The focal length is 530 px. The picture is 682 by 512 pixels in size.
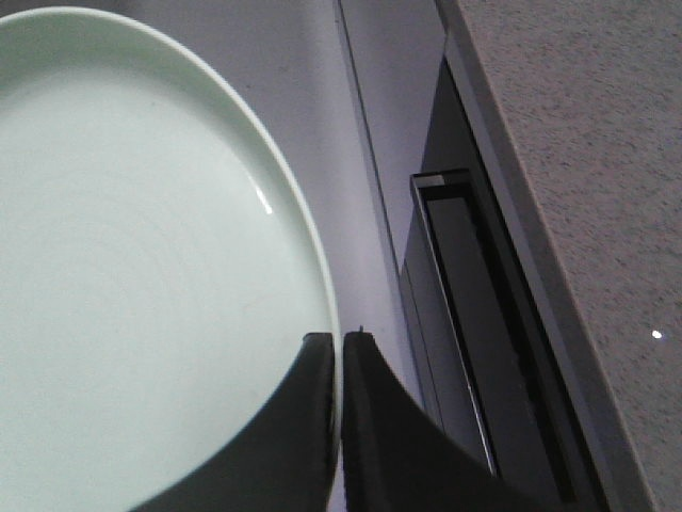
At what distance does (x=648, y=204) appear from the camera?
1.345 ft

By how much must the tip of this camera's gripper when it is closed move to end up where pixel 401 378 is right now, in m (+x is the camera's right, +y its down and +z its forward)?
(0.130, 0.273, 1.011)

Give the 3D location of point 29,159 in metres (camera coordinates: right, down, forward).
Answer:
(-0.096, -0.024, 0.162)

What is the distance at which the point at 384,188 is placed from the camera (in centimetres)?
122.1

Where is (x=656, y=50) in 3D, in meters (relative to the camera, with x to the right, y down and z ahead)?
(0.304, -0.181, 0.505)

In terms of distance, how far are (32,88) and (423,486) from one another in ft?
0.531

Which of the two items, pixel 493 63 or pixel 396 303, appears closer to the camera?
pixel 493 63

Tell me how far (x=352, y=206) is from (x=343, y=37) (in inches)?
26.50

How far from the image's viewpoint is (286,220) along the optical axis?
14.1cm

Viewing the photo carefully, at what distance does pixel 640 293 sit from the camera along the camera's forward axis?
37.0 cm

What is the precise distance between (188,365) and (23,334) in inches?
2.20

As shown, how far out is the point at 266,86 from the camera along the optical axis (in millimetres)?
1614

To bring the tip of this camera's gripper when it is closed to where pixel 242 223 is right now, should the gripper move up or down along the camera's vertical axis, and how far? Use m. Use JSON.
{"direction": "up", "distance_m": 0.034}

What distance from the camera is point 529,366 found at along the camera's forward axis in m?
0.518

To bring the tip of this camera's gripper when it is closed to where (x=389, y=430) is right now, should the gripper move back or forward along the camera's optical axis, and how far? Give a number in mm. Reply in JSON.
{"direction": "back", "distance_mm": 44}

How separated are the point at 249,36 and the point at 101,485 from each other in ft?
5.787

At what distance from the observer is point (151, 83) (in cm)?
14.9

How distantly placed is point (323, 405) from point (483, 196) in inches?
20.02

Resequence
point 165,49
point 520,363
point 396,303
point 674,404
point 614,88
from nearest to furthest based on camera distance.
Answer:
point 165,49, point 674,404, point 614,88, point 520,363, point 396,303

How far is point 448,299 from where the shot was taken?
615 mm

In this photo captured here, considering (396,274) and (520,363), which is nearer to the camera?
(520,363)

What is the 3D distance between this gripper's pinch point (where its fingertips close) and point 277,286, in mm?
32

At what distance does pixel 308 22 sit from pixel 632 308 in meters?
1.639

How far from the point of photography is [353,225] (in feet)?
4.419

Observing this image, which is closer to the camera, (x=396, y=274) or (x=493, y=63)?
(x=493, y=63)

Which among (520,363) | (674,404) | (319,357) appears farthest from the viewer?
(520,363)

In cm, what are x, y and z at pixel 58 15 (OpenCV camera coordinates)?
(-7.5, -5.9, 13.9)
